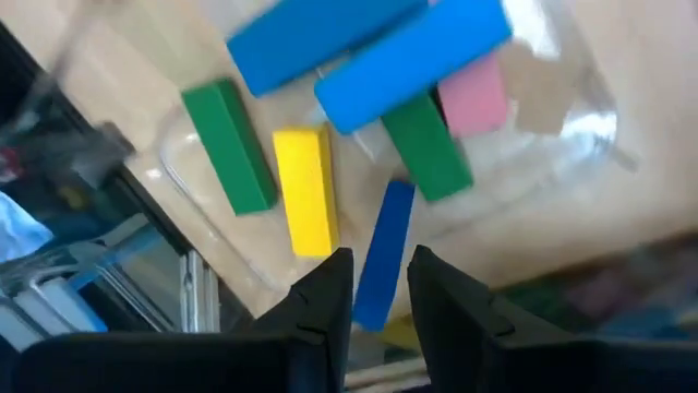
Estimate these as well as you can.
- To stack the green block at x=214, y=105 on top of the pink bar at x=471, y=91, which way across the picture must the green block at x=214, y=105 be moved, right or left?
- Right
- Someone named the side of the blue block at x=461, y=28 that the green block at x=214, y=105 is on and got it right. Which side did they name, left or right?
- Left
- Looking from the bottom of the picture upward, is the green block at x=214, y=105 seen later than the blue block at x=461, y=28?
- No
- After exchanging the two side halves of this picture, would the left half contain the pink bar at x=471, y=91?
- Yes
- If this photo were flipped left-to-right, on which side would the blue block at x=461, y=28 appear, left or right?
- Left
- If the photo is cropped starting at the upper edge, would the pink bar at x=471, y=91 be removed before the blue block at x=461, y=28?
- No
